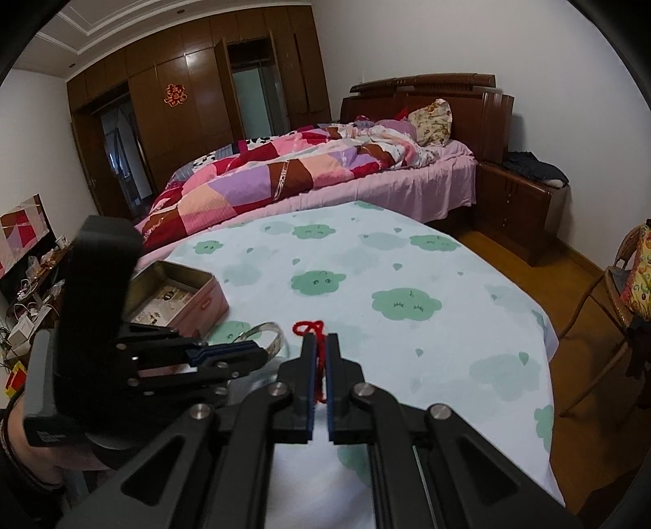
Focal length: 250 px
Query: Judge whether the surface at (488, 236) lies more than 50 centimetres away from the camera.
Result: Yes.
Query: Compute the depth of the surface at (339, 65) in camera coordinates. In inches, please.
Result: Approximately 91.6 inches.
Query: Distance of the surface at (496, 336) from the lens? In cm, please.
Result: Approximately 17.9 centimetres.
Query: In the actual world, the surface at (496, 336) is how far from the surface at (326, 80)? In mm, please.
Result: Approximately 3846 millimetres.
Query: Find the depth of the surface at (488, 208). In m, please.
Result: Approximately 1.207 metres.
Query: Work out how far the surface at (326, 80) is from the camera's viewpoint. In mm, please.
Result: Approximately 2738 millimetres.
